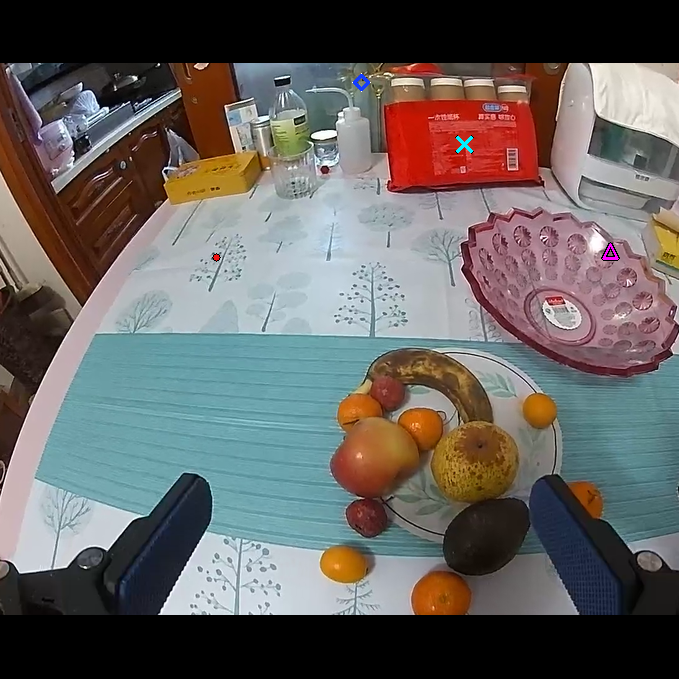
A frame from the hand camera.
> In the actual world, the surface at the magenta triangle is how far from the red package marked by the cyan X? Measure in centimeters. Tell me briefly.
Best guess: 30 centimeters.
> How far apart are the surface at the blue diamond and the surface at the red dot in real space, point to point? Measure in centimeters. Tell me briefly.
The distance is about 48 centimeters.
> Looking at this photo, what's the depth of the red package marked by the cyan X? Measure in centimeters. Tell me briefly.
About 56 centimeters from the camera.
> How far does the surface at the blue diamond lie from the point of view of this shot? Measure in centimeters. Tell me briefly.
Somewhere near 66 centimeters.
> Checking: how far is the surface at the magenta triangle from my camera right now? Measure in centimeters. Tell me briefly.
Approximately 42 centimeters.
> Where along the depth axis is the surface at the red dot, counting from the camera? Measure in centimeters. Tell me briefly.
56 centimeters.
